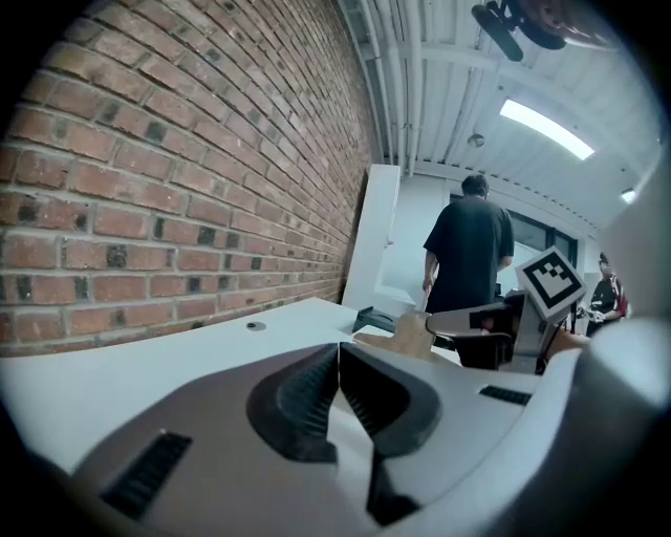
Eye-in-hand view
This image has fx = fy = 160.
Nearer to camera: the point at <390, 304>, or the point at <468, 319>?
point at <468, 319>

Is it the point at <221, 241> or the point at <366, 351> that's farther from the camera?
point at <221, 241>

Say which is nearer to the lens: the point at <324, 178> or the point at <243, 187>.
point at <243, 187>

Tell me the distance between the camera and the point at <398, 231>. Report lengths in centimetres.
235.7

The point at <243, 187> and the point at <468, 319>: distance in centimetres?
53.7

